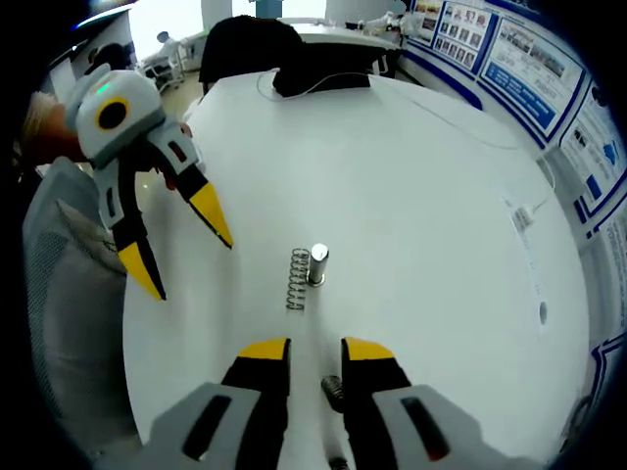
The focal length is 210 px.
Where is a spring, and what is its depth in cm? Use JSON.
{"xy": [295, 303], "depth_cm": 17.0}
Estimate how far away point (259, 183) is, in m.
0.225
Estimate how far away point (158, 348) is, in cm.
13.6
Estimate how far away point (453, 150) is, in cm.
29.9
